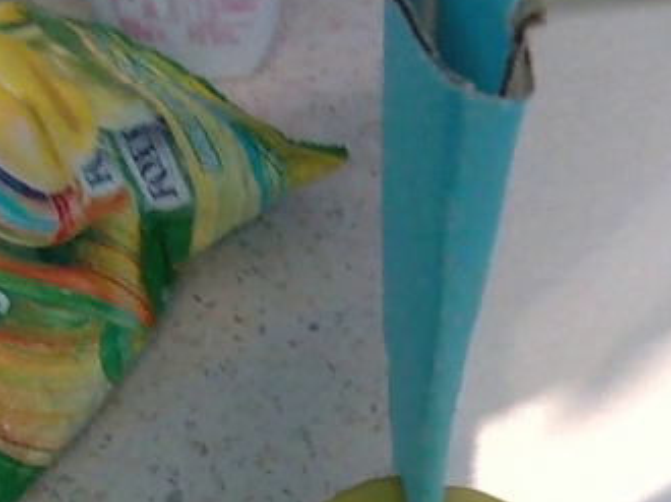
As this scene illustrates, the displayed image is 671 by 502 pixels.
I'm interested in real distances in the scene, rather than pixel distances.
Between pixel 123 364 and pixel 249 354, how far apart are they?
0.122 feet

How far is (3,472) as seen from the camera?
0.199 m

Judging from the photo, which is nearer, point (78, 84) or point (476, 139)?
point (476, 139)

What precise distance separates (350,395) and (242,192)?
0.212 feet

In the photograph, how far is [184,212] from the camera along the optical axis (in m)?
0.213

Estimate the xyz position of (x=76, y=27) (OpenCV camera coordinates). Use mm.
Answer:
(-77, -67, 245)

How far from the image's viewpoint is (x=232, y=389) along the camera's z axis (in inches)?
8.97

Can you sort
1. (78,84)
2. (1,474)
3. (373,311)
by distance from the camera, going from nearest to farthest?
(1,474) < (78,84) < (373,311)

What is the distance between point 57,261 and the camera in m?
0.214

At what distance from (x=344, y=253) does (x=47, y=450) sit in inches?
4.08

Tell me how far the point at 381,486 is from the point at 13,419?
14.1 centimetres

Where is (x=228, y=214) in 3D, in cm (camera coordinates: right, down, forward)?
(-2.9, -1.0, 22.2)

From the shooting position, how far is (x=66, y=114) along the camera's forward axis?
21.3 cm

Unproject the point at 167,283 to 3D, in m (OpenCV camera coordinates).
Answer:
(-0.049, 0.010, 0.241)

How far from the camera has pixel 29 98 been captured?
214 mm

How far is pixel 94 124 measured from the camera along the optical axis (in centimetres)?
21.3

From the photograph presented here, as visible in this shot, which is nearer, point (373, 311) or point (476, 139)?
point (476, 139)

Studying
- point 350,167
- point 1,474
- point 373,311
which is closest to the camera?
point 1,474

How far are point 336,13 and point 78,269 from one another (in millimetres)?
169

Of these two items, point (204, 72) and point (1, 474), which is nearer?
point (1, 474)

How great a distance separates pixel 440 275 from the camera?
0.062m

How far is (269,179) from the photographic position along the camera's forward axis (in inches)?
8.81

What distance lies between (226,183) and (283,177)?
0.68 inches
